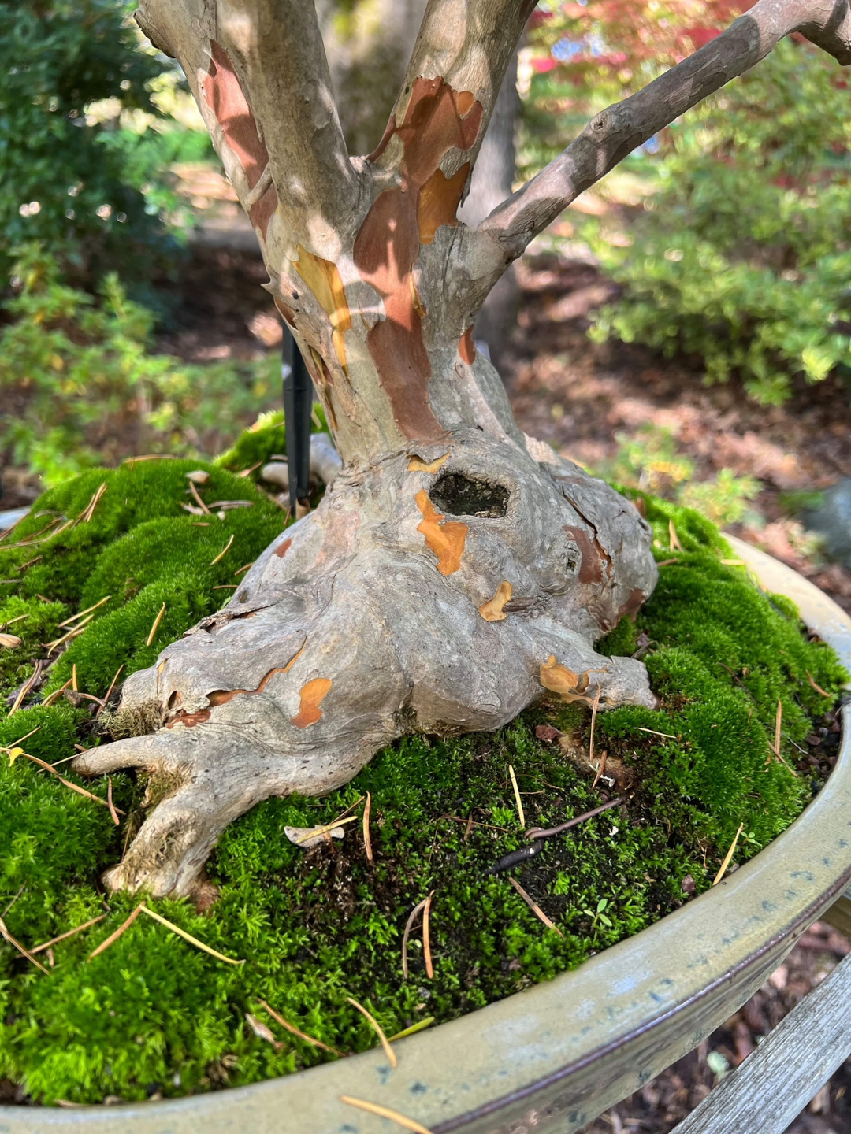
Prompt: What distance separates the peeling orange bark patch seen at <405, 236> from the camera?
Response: Around 375 millimeters.

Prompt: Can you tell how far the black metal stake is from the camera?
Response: 476 millimeters or so.

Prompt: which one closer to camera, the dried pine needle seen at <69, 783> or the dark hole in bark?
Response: The dried pine needle is closer.

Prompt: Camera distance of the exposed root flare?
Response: The camera is 341 millimeters from the exposed root flare.

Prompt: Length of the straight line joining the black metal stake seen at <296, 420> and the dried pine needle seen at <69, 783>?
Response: I get 222 millimeters.

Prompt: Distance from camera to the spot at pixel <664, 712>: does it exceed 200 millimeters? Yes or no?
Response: yes

